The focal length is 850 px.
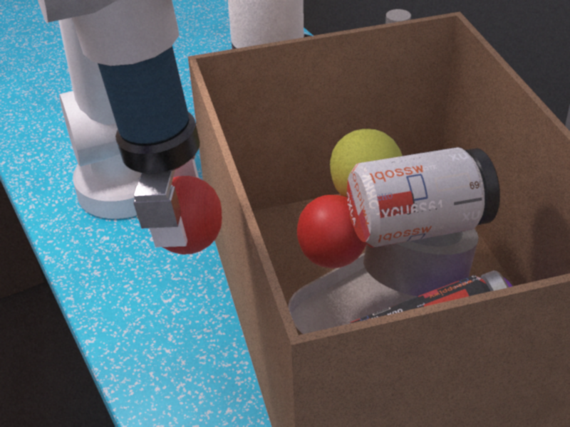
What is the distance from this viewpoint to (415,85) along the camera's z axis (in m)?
0.957

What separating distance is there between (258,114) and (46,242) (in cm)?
29.2

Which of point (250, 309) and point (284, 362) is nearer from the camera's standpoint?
point (284, 362)

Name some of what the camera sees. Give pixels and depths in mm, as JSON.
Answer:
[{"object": "jar", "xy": [422, 196], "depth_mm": 719}]

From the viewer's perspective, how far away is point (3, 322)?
2.129 meters

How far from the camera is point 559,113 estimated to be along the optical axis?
2.742m

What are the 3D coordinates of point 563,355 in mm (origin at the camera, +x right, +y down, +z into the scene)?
(219, 112, 667)

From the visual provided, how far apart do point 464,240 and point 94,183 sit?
449 millimetres

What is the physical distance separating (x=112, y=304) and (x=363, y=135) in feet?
1.080

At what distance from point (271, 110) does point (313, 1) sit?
2.573 m

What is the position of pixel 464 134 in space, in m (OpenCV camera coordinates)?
(0.202, -0.089, 0.955)

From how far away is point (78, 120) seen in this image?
0.934 metres

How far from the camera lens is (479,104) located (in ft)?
2.955

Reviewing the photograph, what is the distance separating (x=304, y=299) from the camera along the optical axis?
892 millimetres

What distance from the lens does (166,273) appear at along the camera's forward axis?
0.940 meters

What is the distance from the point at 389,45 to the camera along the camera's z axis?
914 millimetres

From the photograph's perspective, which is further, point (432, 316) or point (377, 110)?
point (377, 110)

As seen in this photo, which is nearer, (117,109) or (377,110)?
(117,109)
